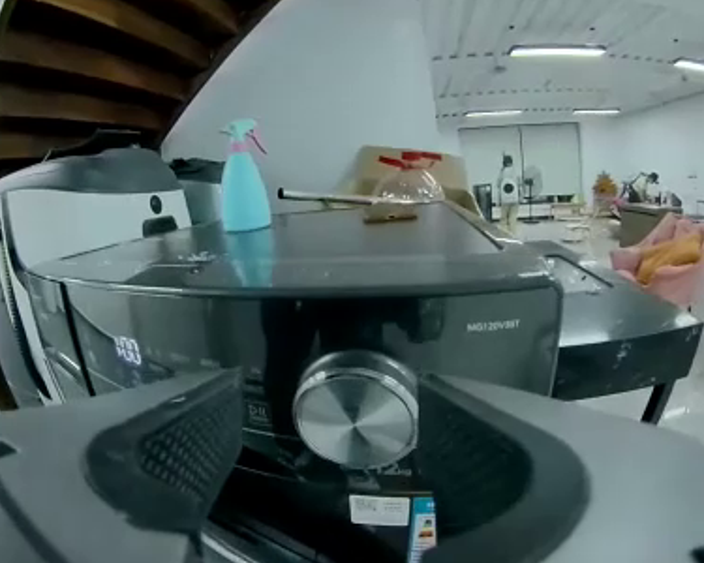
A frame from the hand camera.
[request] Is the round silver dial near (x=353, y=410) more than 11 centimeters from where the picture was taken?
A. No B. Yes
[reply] B. Yes
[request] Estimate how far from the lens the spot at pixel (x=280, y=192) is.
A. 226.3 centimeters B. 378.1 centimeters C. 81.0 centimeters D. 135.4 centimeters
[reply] C. 81.0 centimeters
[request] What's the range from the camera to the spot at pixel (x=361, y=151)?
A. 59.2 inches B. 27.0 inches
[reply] A. 59.2 inches
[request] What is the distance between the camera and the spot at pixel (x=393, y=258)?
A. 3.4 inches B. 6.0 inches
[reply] B. 6.0 inches
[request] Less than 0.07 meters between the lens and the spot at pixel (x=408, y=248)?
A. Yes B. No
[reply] B. No
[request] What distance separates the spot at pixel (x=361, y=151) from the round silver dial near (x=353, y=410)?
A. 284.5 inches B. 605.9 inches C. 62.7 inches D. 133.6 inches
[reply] C. 62.7 inches
